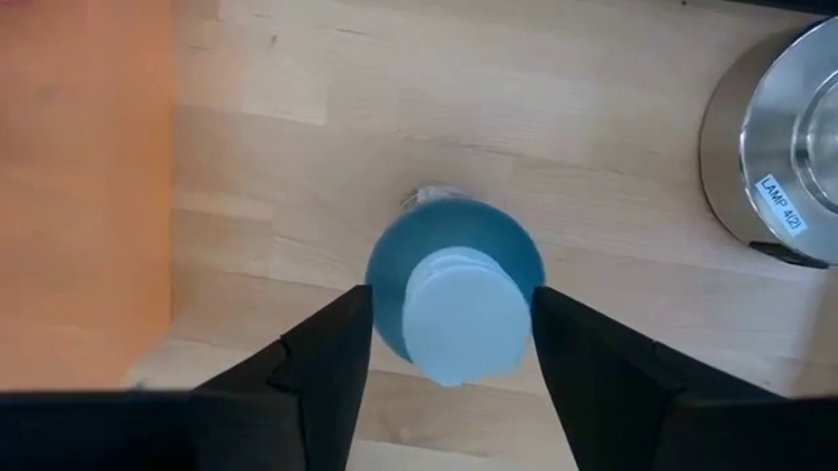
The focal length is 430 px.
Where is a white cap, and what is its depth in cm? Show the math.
Location: (466, 322)
Edges: (404, 328), (524, 299)
Size in pixels = √((524 - 404)² + (328 - 299)²) = 123 px
Actual size ≈ 2.5 cm
Depth = focal length · actual size / size in pixels = 430 · 2.5 / 123 = 8.7 cm
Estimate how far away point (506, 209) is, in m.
0.25
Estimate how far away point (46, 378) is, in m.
0.27
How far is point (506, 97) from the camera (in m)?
0.24
